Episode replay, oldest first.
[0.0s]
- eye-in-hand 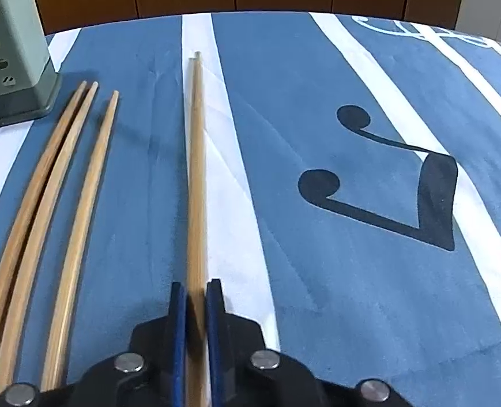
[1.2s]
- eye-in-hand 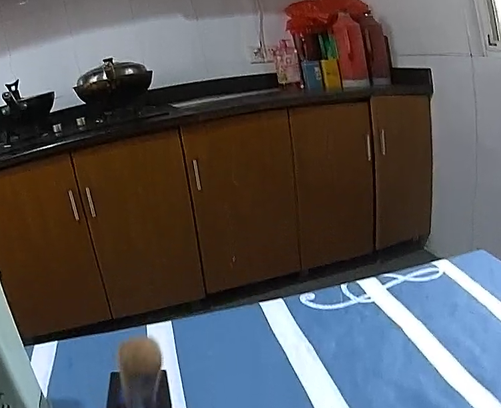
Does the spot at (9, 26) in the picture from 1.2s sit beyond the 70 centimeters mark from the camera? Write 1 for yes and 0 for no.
1

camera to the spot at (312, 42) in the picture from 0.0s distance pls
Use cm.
roughly 28.5 centimeters

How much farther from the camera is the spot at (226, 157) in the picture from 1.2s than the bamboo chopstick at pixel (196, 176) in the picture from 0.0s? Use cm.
132.5 centimeters

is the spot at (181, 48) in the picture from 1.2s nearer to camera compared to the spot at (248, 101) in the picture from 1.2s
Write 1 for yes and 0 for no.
0

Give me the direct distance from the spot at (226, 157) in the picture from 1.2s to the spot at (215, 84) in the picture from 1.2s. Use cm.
roughly 63.7 centimeters

